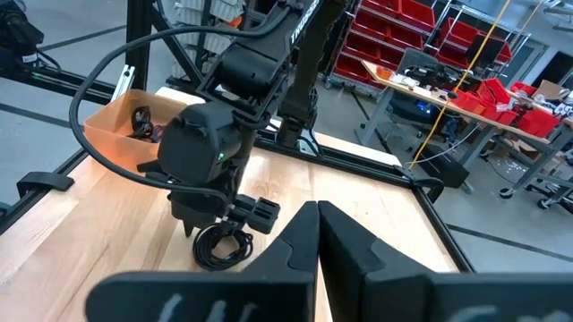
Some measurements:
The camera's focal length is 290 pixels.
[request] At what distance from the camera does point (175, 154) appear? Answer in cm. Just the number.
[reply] 26.5
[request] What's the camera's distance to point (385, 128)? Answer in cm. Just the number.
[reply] 357.6
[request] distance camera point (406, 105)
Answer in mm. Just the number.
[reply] 3126
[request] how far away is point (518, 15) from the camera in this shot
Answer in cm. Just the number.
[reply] 466.5
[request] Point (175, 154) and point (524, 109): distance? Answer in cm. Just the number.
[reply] 315.8
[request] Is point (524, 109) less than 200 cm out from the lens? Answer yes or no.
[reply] no
